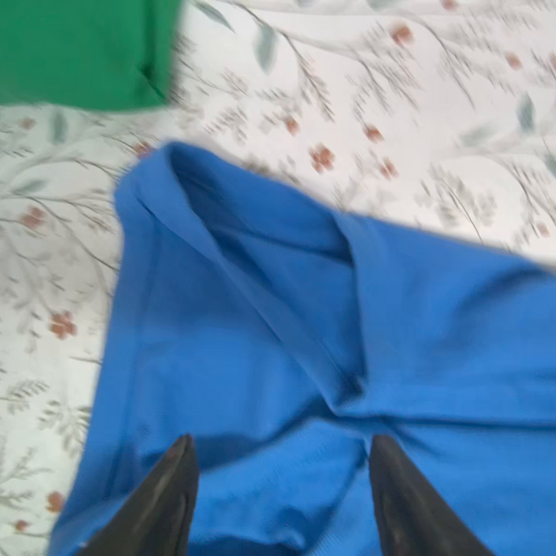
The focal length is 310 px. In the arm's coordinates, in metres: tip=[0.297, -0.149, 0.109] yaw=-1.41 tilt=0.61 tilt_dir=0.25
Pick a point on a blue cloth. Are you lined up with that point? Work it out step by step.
Blue cloth: pixel (307, 327)
Going straight down, the gripper lands at: (293, 384)
Gap right in the picture ≈ 0.010 m
Gap up in the picture ≈ 0.035 m
Picture right, in the arm's axes = (cos(yaw), sin(yaw)) = (cos(-1.41), sin(-1.41)) = (0.160, -0.987)
Picture up, in the arm's axes = (-sin(yaw), cos(yaw)) = (0.987, 0.160)
Move = gap right × picture right + gap up × picture up = 0.010 × (0.160, -0.987) + 0.035 × (0.987, 0.160) = (0.036, -0.004) m
New position = tip + move = (0.297, -0.149) + (0.036, -0.004) = (0.333, -0.153) m
Distance to move = √(0.036² + (-0.004)²) = 0.036 m
Lined up (within 0.02 m)? 0.036 ≥ 0.02, so no
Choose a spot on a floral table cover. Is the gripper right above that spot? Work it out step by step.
Floral table cover: pixel (548, 130)
Going straight down, the gripper lands at: (293, 384)
Gap right in the picture ≈ 0.177 m
Gap up in the picture ≈ 0.159 m
Picture right, in the arm's axes = (cos(yaw), sin(yaw)) = (cos(-1.41), sin(-1.41)) = (0.160, -0.987)
Picture up, in the arm's axes = (-sin(yaw), cos(yaw)) = (0.987, 0.160)
Move = gap right × picture right + gap up × picture up = 0.177 × (0.160, -0.987) + 0.159 × (0.987, 0.160) = (0.185, -0.149) m
New position = tip + move = (0.297, -0.149) + (0.185, -0.149) = (0.482, -0.298) m
Distance to move = √(0.185² + (-0.149)²) = 0.238 m
Lined up (within 0.02 m)? 0.238 ≥ 0.02, so no
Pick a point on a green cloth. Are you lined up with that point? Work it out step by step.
Green cloth: pixel (72, 53)
Going straight down, the gripper lands at: (293, 384)
Gap right in the picture ≈ -0.131 m
Gap up in the picture ≈ 0.189 m
Picture right, in the arm's axes = (cos(yaw), sin(yaw)) = (cos(-1.41), sin(-1.41)) = (0.160, -0.987)
Picture up, in the arm's axes = (-sin(yaw), cos(yaw)) = (0.987, 0.160)
Move = gap right × picture right + gap up × picture up = -0.131 × (0.160, -0.987) + 0.189 × (0.987, 0.160) = (0.166, 0.160) m
New position = tip + move = (0.297, -0.149) + (0.166, 0.160) = (0.463, 0.011) m
Distance to move = √(0.166² + 0.160²) = 0.231 m
Lined up (within 0.02 m)? 0.231 ≥ 0.02, so no
